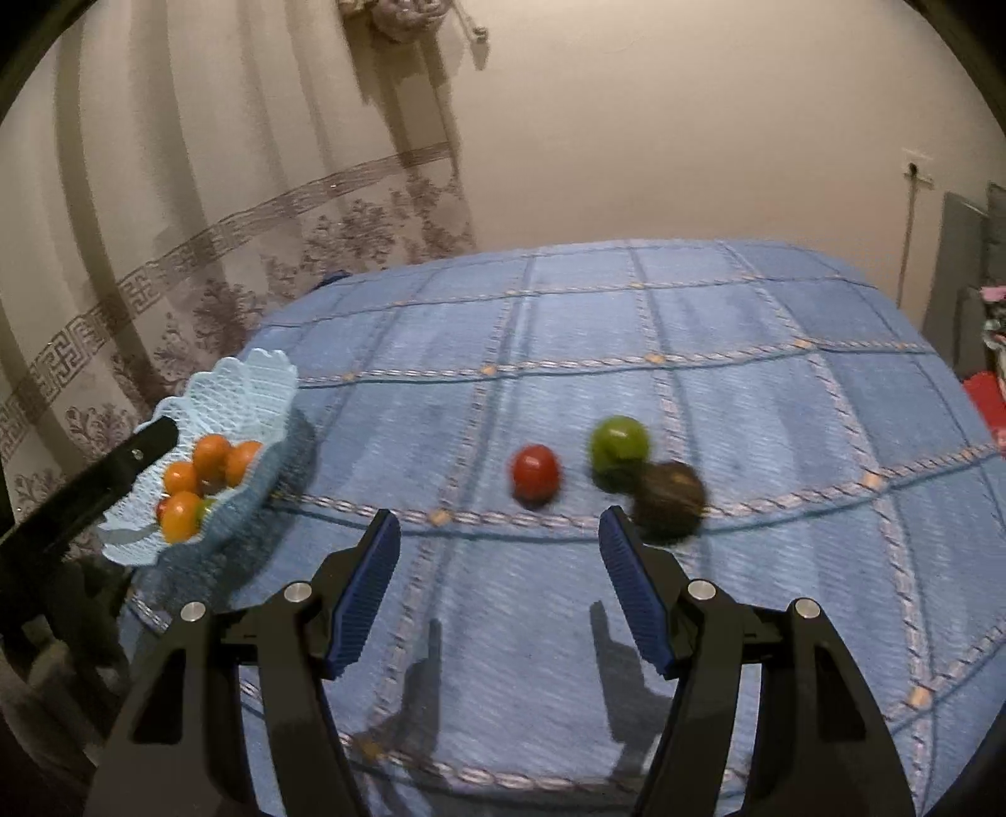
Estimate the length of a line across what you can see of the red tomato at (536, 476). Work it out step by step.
Real size ≈ 2.7 cm
Edge pixels: (510, 480), (562, 474)
Apparent size = √((562 - 510)² + (480 - 474)²) = 52 px
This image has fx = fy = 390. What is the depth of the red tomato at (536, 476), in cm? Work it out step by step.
Depth = focal length · real size / apparent size = 390 · 2.7 / 52 = 20.2 cm
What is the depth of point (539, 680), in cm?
13.3
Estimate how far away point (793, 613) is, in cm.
5.8
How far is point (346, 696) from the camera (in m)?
0.135
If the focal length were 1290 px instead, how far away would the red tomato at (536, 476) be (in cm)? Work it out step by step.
Depth = focal length · real size / apparent size = 1290 · 2.7 / 52 = 67.0 cm
